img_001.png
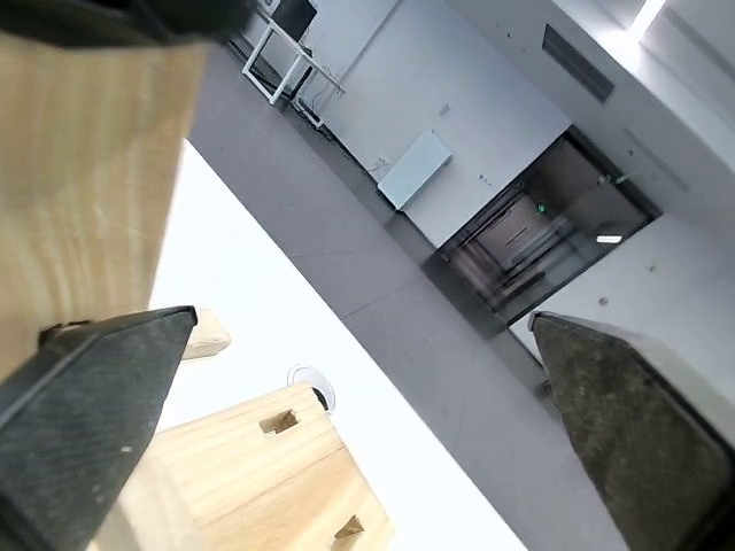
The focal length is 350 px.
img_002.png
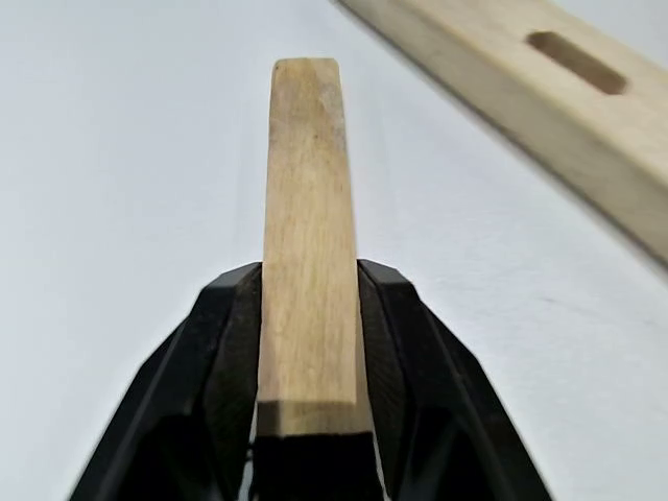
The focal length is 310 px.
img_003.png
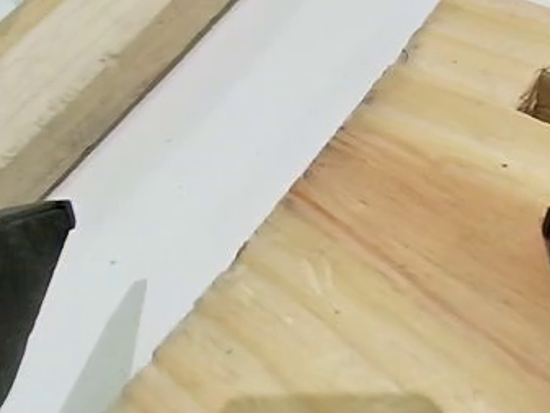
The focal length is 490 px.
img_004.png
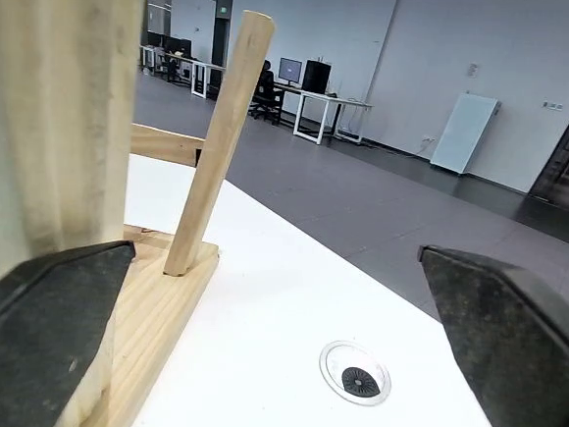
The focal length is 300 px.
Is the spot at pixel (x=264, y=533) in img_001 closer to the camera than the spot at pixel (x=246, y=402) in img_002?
No

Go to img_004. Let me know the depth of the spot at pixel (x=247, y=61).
Around 15.8 cm

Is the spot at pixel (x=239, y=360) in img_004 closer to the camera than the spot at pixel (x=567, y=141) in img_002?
No

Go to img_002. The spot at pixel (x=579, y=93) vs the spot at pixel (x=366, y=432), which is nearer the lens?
The spot at pixel (x=366, y=432)

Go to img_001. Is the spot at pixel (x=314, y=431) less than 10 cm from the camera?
No

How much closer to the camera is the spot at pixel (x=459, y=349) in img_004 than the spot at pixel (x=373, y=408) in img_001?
29.1 cm

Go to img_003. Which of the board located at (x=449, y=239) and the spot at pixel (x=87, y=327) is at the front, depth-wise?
The board located at (x=449, y=239)

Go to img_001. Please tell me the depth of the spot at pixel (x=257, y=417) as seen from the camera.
Around 22.0 cm

